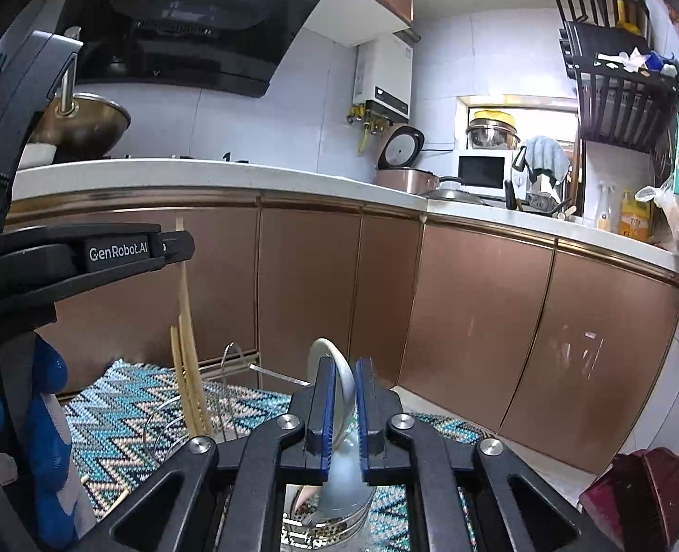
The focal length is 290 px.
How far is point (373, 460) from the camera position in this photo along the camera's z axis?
0.208 feet

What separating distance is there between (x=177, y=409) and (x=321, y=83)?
4.575ft

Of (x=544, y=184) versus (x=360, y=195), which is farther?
(x=544, y=184)

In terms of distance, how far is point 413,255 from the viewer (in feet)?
3.088

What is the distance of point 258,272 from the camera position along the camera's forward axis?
561 millimetres

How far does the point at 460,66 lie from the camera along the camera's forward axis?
1239 mm

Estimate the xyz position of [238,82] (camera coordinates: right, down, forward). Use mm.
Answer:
(-382, -728, 853)

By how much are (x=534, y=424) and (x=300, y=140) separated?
56.03 inches

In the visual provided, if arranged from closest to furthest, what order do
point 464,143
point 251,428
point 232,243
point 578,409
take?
point 251,428 < point 232,243 < point 578,409 < point 464,143

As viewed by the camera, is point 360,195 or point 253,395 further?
point 360,195

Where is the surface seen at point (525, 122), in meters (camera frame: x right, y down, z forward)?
(0.959, -0.820, 1.116)

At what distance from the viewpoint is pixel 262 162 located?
3.556 ft

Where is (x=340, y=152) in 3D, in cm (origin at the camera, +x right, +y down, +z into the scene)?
(0.1, -61.2, 133.9)

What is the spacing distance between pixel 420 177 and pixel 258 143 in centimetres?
74.3

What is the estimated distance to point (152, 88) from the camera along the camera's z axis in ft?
2.275

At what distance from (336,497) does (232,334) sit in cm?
49.7

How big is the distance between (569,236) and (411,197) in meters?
0.491

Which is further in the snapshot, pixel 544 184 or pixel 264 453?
pixel 544 184

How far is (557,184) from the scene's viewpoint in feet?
2.957

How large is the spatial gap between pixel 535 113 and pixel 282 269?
58.92 inches

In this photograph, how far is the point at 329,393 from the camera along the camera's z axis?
0.093 m

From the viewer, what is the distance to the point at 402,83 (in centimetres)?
130.7

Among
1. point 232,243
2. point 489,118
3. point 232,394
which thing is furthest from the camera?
point 489,118
